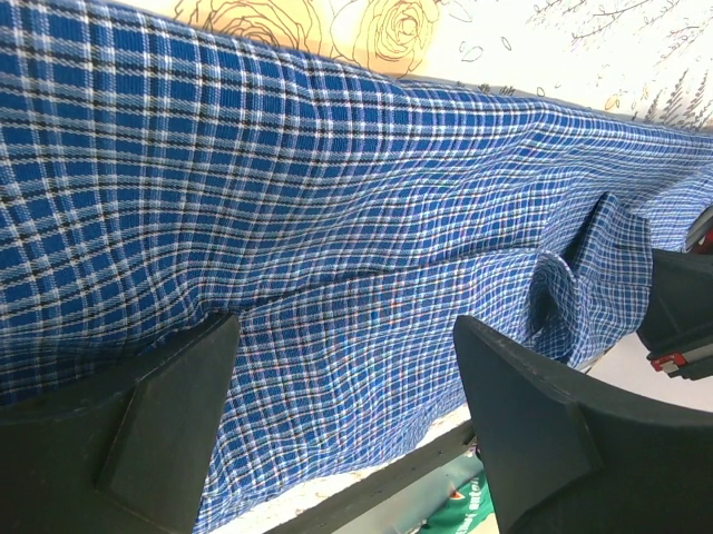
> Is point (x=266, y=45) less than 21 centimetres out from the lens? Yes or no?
Yes.
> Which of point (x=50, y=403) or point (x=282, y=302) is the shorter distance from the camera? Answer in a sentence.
Point (x=50, y=403) is nearer the lens.
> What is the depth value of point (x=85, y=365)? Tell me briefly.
Looks like 11.3 centimetres.
